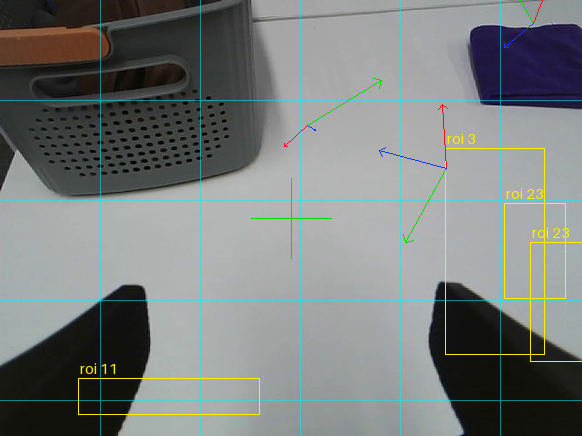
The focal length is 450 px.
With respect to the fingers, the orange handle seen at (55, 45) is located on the left.
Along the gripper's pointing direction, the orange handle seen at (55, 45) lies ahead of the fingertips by 24.3 centimeters.
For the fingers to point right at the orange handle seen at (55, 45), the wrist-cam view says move up.
